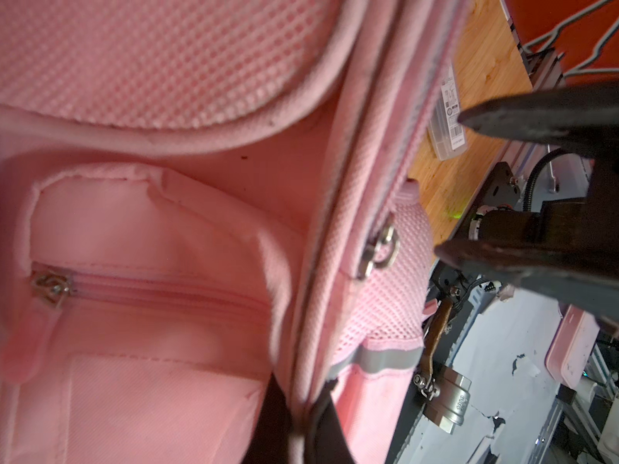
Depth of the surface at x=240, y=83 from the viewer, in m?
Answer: ~0.05 metres
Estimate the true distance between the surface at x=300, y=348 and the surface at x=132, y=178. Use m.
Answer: ~0.07 metres
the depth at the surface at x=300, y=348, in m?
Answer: ~0.07 metres
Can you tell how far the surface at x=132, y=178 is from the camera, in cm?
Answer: ~8 centimetres
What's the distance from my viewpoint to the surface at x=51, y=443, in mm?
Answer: ~93 millimetres
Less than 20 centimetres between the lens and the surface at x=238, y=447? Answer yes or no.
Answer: yes
